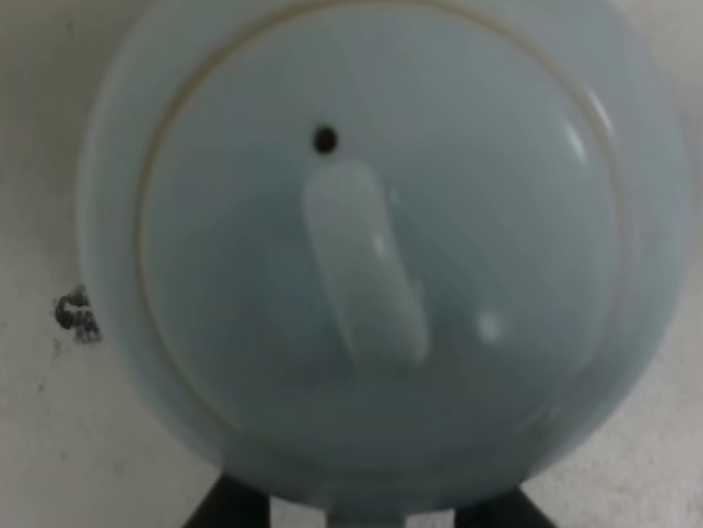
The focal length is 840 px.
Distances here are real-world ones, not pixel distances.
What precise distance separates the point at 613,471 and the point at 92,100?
0.122 meters

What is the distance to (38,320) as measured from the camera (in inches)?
6.59

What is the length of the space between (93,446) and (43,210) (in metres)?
0.049

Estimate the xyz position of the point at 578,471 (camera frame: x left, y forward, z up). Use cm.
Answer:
(-4.4, 16.6, -4.1)

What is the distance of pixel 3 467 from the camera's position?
0.174 metres

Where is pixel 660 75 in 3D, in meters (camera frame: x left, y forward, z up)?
(-0.054, 0.150, 0.033)

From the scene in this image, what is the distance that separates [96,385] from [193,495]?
0.098ft

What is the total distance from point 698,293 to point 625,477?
1.51 inches

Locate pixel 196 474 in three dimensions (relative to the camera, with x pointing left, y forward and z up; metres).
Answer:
(0.032, 0.172, -0.043)

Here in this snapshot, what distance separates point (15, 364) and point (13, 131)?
4.6 centimetres

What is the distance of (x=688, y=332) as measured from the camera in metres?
0.160

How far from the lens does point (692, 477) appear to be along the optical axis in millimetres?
165

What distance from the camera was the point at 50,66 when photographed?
0.156 meters

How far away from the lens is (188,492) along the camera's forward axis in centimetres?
17.2

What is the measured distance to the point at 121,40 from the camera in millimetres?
152

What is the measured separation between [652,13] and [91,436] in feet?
0.435

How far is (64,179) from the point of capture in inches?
6.31

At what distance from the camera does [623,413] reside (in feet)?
0.537
